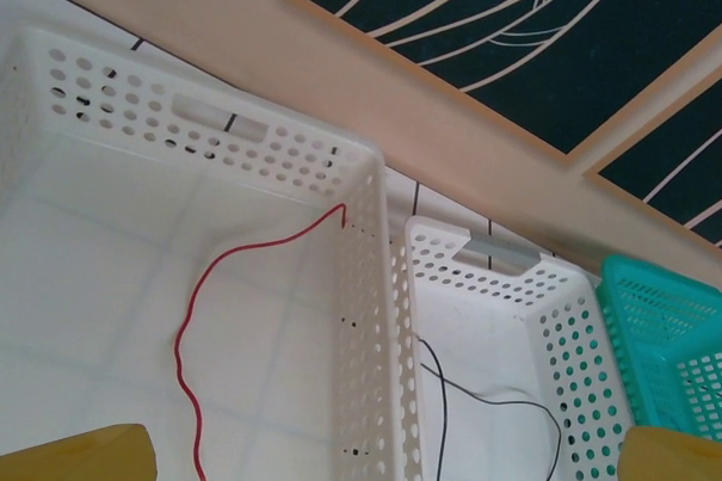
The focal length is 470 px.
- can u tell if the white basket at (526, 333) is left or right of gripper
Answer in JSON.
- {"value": "right"}
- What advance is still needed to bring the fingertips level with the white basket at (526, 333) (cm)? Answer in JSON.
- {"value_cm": 34.2}
